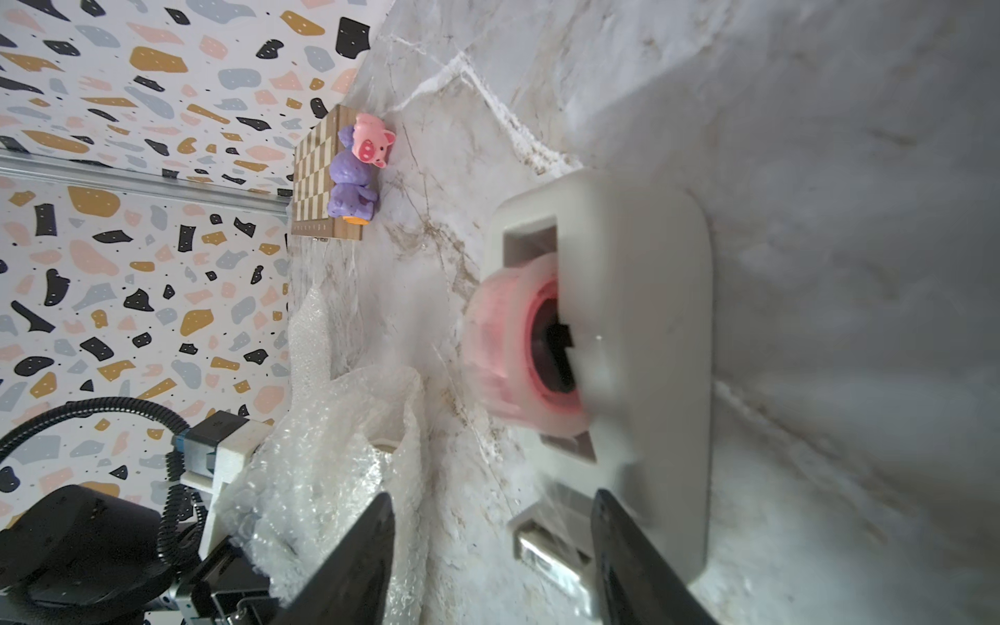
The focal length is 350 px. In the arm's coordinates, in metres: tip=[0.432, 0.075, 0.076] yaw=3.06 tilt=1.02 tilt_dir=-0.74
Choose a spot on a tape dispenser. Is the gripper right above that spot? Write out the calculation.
Tape dispenser: pixel (644, 335)
Going straight down, the gripper lands at: (568, 484)
Error right in the picture ≈ 0.031 m
Error up in the picture ≈ 0.045 m
Picture right, in the arm's axes = (cos(yaw), sin(yaw)) = (cos(3.06), sin(3.06)) = (-0.997, 0.082)
Picture up, in the arm's axes = (-sin(yaw), cos(yaw)) = (-0.082, -0.997)
Move = error right · picture right + error up · picture up = 0.031 · (-0.997, 0.082) + 0.045 · (-0.082, -0.997) = (-0.035, -0.042) m
Target = tip + move = (0.432, 0.075) + (-0.035, -0.042) = (0.397, 0.033) m
Distance to move = √((-0.035)² + (-0.042)²) = 0.055 m
Lined up (within 0.02 m)? 0.055 ≥ 0.02, so no
